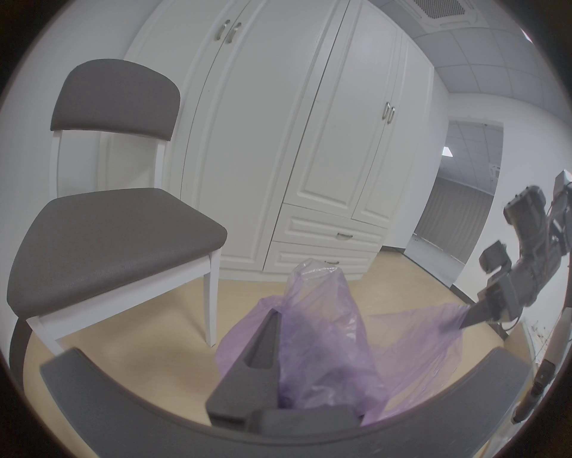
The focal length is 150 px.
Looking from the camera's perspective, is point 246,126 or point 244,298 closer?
point 246,126

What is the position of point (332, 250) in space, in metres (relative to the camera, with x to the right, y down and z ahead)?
(0.259, 0.117, 0.843)

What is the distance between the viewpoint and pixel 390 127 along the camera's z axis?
61.6cm

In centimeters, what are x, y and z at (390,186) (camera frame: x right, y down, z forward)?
(61.2, -25.5, 78.0)

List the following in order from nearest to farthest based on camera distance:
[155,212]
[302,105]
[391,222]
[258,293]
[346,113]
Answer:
[155,212] → [302,105] → [346,113] → [258,293] → [391,222]

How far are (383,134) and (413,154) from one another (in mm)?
321

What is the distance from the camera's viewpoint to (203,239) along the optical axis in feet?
0.77

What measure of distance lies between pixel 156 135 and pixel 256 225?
492 millimetres

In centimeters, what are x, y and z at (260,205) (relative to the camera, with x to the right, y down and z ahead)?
(-10.1, -9.6, 61.7)

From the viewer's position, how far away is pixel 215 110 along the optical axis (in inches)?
16.31

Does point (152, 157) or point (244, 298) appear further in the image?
point (244, 298)

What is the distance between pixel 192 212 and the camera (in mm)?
312

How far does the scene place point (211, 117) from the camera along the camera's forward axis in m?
0.42

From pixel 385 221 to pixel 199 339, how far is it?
1.13m

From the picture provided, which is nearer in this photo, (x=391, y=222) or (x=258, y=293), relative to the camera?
(x=258, y=293)

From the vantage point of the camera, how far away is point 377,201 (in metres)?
0.80

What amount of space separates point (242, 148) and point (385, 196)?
0.81m

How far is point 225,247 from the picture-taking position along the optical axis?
65.4 centimetres

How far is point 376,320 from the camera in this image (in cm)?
69.9

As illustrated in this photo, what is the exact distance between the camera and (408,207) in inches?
68.99

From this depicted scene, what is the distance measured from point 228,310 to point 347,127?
3.058ft

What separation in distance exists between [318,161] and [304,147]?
0.08 metres

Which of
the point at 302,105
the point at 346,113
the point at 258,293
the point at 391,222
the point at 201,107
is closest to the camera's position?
the point at 201,107
